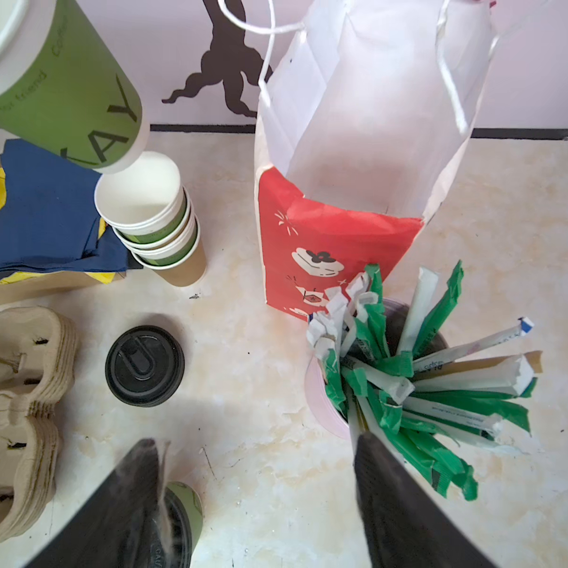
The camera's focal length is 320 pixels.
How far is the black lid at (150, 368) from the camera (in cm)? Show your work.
Physical size ≈ 8.9 cm
Opposite edges: (110, 348), (179, 383)
Size in the image = √((179 - 110)² + (383 - 348)²) = 77 px
Distance = focal length × physical size / size in the image = 320 × 8.9 / 77 = 37.0 cm
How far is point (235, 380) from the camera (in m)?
0.399
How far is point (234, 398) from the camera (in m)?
0.391
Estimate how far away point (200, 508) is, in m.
0.338
